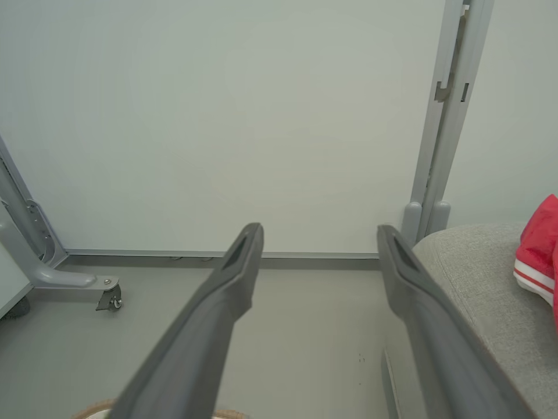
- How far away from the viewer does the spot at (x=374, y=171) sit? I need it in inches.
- 25 in.
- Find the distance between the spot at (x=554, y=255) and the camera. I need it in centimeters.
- 22 cm.
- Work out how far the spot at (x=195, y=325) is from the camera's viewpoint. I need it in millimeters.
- 72 mm.
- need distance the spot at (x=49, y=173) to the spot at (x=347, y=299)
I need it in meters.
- 0.79 m.
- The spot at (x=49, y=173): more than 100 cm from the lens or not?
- Nope.
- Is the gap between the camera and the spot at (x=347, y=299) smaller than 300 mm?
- Nope.
